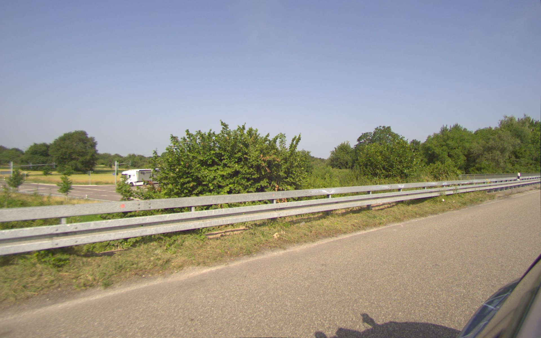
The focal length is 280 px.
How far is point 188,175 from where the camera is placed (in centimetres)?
935

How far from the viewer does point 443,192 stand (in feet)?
38.0

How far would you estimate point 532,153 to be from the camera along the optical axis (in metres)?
50.9

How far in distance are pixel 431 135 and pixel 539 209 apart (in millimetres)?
52829

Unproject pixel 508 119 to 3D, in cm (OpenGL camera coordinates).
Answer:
(4915, 916, -5690)

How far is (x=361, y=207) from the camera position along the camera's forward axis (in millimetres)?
9031

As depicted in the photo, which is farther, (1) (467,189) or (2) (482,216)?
(1) (467,189)

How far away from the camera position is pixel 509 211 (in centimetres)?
982

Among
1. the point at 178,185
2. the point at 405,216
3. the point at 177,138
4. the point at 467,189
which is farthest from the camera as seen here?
the point at 467,189

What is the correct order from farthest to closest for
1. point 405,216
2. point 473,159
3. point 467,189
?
1. point 473,159
2. point 467,189
3. point 405,216

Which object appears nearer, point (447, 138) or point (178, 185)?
point (178, 185)

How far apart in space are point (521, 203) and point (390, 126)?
72102 millimetres

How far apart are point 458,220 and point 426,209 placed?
1860 millimetres

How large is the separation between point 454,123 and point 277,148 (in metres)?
64.7

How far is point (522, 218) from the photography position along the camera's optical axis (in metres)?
8.58

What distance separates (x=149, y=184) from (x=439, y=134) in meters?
66.2

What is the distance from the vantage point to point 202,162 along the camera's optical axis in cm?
975

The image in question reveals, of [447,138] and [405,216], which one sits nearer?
[405,216]

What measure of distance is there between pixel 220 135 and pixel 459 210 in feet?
29.5

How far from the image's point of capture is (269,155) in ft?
31.0

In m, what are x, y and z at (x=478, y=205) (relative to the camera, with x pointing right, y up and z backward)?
(8.63, -1.55, -11.43)

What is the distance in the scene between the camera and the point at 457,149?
172 ft

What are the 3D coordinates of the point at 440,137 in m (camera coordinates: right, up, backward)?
(36.16, 5.59, -58.24)
